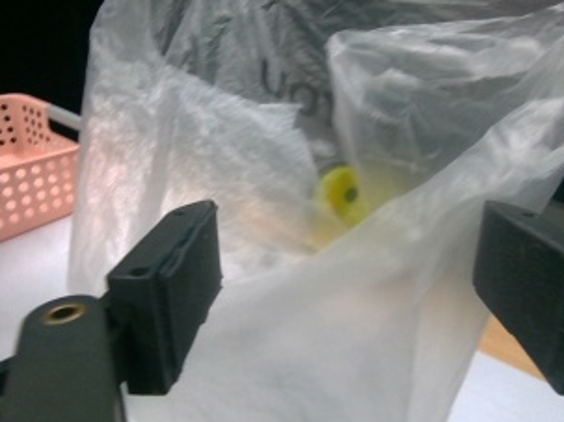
Estimate depth: point x=551, y=318. Reply in plain English.
Point x=551, y=318 has a depth from the camera of 7.2 cm.
How far is point x=17, y=52 from me, looking through this camera? Reply in plain English.
In camera coordinates, point x=17, y=52 has a depth of 124.2 cm.
I need to know: is point x=71, y=13 over 300 cm from the camera? Yes or no?
No.
From point x=0, y=218, how far is point x=481, y=287? Reply in plain English.
The distance separating point x=0, y=218 and point x=481, y=287 is roughly 46.3 cm.
From where this photo was taken, how far away is point x=0, y=218? Reply in plain English.
In this image, the depth of point x=0, y=218 is roughly 42.4 cm.
How much distance separates the camera from point x=522, y=316? Reply in plain English.
From the lens, point x=522, y=316 is about 8.1 cm away.
Give me the range from the camera to point x=481, y=287. Reply in plain English.
The distance between the camera and point x=481, y=287 comes out to 9.7 cm.
Where along the depth axis is point x=501, y=370, counting from the camera? Reply in plain English.
The estimated depth of point x=501, y=370 from the camera is 34.1 cm.
